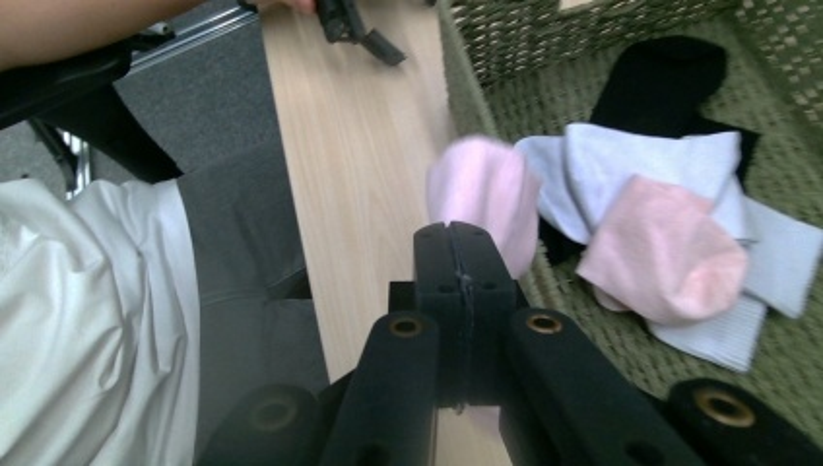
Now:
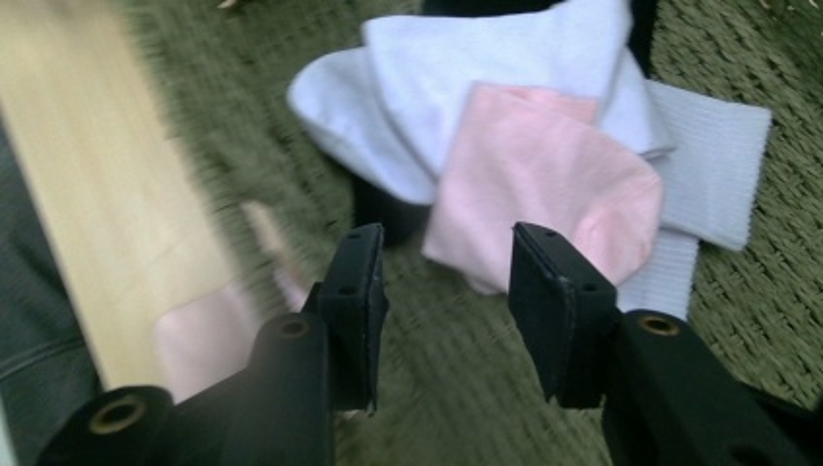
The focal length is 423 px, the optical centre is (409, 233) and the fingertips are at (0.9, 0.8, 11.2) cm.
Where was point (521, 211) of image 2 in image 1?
[653, 258]
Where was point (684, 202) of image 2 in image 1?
[759, 278]
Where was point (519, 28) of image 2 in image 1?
[662, 146]
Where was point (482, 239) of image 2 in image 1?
[621, 272]
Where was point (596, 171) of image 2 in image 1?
[705, 244]
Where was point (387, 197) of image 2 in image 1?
[557, 232]
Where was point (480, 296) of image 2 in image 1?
[605, 311]
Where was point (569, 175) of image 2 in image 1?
[689, 242]
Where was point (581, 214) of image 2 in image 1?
[690, 269]
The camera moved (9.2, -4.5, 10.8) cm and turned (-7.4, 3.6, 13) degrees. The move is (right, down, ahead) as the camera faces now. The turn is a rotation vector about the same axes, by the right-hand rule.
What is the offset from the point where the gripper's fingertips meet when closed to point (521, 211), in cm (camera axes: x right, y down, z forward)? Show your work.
Match in image 1: (653, 258)
Lens distortion: small
With the camera's turn undone = (653, 258) rotated by (7.4, -3.6, -13) degrees = (614, 153)
Parallax in x = 614 - 521 = 93 px
Pixels from centre = 614 - 409 = 205 px
Depth = (focal length * move right - pixels from centre * move ahead) / parallax = (423 * 9.2 - 205 * 10.8) / 93 = (3891.6 - 2214) / 93 = 1677.6 / 93 = 18.0 cm
Right of the camera = (x - centre x) * depth / focal length = (521 - 409) * 18.0 / 423 = 4.8 cm
Down from the camera = (y - centre y) * depth / focal length = (211 - 233) * 18.0 / 423 = -0.9 cm
Offset = (right, down, depth) - fingertips = (4.8, -0.9, 18.0) - (0.9, 0.8, 11.2) = (3.9, -1.7, 6.8) cm
Is that point where the fingertips would close? no
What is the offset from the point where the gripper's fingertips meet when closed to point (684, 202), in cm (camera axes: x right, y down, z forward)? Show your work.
Match in image 1: (759, 278)
Lens distortion: small
With the camera's turn undone = (759, 278) rotated by (7.4, -3.6, -13) degrees = (714, 149)
Parallax in y = 149 - 202 = -53 px
Pixels from centre = 149 - 233 = -84 px
Depth = (focal length * move down - pixels from centre * move ahead) / parallax = (423 * (-4.5) - (-84) * 10.8) / (-53) = (-1903.5 - (-907.2)) / (-53) = -996.3 / (-53) = 18.8 cm
Right of the camera = (x - centre x) * depth / focal length = (684 - 409) * 18.8 / 423 = 12.2 cm
Down from the camera = (y - centre y) * depth / focal length = (202 - 233) * 18.8 / 423 = -1.4 cm
Offset = (right, down, depth) - fingertips = (12.2, -1.4, 18.8) - (0.9, 0.8, 11.2) = (11.3, -2.2, 7.6) cm
Is that point where the fingertips would close? no
